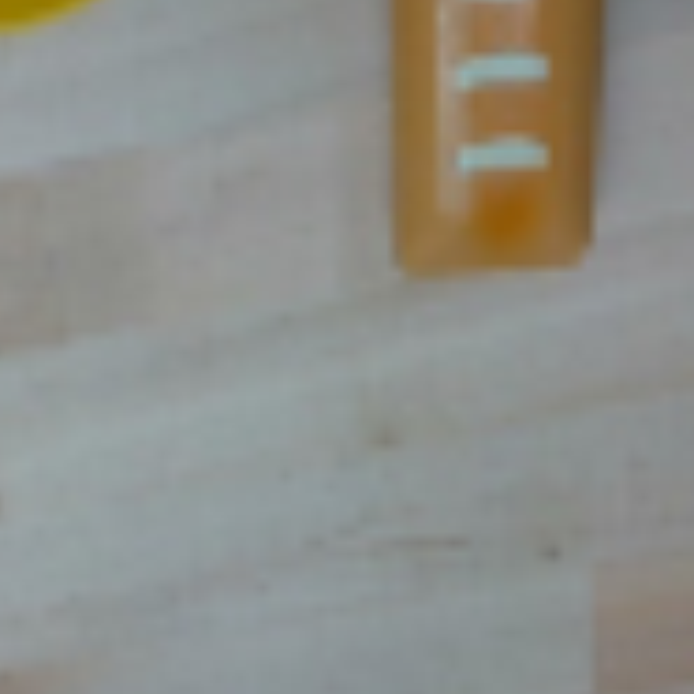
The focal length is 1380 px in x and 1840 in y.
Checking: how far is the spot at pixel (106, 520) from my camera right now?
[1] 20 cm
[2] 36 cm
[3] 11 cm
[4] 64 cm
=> 2
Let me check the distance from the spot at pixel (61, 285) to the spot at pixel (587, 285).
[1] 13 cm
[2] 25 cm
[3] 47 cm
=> 1
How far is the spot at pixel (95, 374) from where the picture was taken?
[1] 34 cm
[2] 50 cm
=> 1
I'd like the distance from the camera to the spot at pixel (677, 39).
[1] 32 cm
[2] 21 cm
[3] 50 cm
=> 1
